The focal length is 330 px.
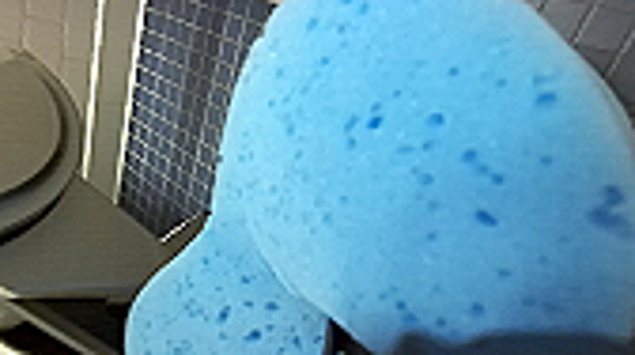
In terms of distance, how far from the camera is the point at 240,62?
2.475ft

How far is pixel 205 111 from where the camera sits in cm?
84.1

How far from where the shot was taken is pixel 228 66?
0.775 metres

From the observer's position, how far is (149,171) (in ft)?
3.331

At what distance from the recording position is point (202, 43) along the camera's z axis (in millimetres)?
809

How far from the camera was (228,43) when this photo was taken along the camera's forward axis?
76.4 centimetres

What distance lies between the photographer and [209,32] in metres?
0.788
